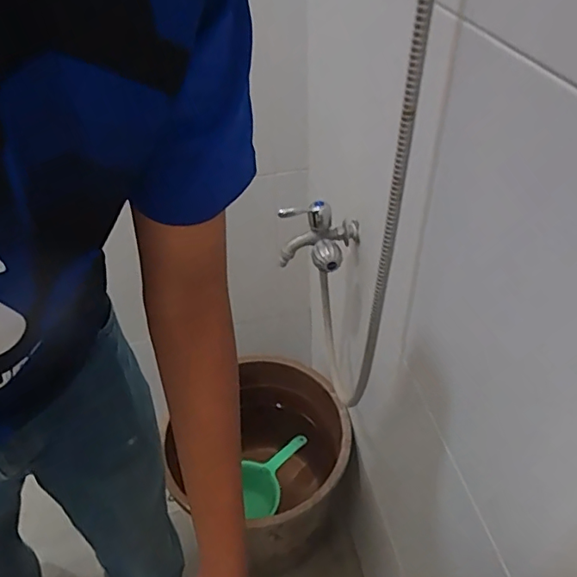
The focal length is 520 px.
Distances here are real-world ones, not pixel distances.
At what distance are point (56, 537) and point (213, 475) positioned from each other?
0.854 metres

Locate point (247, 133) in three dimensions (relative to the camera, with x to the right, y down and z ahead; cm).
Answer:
(-2.9, -11.1, 37.3)

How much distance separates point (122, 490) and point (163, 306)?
1.091 feet

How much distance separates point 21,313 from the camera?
299mm

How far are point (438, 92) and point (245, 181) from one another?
19.5cm

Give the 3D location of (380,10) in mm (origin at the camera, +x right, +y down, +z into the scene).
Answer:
(123, -371, 694)

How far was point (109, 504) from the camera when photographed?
2.061ft

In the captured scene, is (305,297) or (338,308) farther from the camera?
(305,297)

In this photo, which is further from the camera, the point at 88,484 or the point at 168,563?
the point at 168,563

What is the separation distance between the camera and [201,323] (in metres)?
0.411

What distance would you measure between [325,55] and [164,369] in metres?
0.608

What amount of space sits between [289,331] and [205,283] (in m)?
0.932

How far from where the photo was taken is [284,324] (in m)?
1.322

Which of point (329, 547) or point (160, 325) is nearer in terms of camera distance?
point (160, 325)

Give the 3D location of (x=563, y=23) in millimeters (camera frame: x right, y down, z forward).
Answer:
(154, -148, 290)

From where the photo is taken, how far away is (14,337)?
309 millimetres

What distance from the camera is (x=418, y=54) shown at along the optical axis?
41.0cm

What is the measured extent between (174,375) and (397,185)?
266 mm

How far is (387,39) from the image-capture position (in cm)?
68.9

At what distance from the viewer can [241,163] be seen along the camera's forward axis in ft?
1.233

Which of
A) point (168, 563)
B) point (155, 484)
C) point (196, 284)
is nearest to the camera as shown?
point (196, 284)

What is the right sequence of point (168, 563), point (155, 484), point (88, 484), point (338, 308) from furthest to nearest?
point (338, 308), point (168, 563), point (155, 484), point (88, 484)

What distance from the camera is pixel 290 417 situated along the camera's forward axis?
117.5cm
